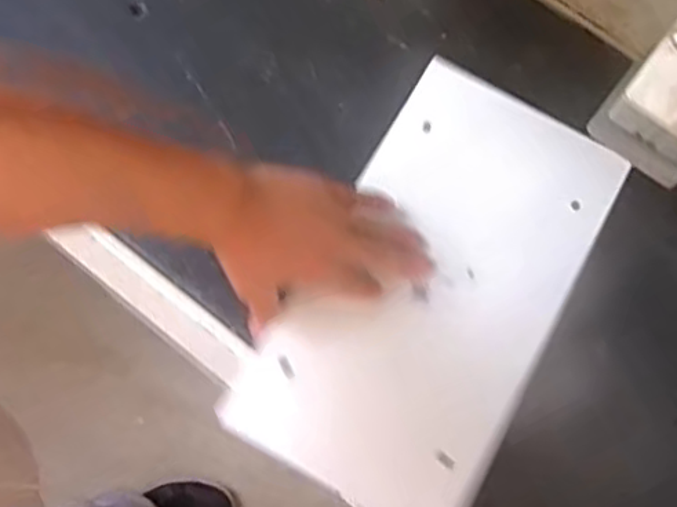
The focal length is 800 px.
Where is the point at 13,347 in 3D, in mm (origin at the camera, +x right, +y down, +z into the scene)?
(-582, 169, 1427)

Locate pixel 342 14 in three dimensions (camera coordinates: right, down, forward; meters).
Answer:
(0.004, -0.209, 0.687)

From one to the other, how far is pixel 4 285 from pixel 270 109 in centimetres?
95.5

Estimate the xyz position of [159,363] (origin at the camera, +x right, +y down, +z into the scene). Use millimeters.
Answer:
(-316, 193, 1407)

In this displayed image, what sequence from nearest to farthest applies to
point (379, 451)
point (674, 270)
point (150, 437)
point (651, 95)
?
point (651, 95) < point (379, 451) < point (674, 270) < point (150, 437)

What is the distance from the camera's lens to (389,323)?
0.61 m

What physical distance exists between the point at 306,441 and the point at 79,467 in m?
0.95

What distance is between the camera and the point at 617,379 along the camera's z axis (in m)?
0.65

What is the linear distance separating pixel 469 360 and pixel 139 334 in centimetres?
92.9

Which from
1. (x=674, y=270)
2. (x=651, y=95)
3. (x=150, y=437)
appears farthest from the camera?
(x=150, y=437)

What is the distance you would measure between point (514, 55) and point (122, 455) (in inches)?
40.93

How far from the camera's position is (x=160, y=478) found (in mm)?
1389

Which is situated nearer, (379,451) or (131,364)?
(379,451)

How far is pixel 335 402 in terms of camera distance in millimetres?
599

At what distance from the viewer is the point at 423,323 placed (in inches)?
23.96

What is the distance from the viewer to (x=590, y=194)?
63.4cm

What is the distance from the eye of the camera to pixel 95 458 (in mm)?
1404

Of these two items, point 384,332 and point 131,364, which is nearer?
point 384,332

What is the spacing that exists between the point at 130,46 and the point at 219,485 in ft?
2.97

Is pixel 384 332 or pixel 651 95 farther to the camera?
pixel 384 332

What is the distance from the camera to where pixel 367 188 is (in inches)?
24.35

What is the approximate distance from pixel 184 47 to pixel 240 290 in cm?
24.5

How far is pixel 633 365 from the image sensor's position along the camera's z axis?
0.65 m
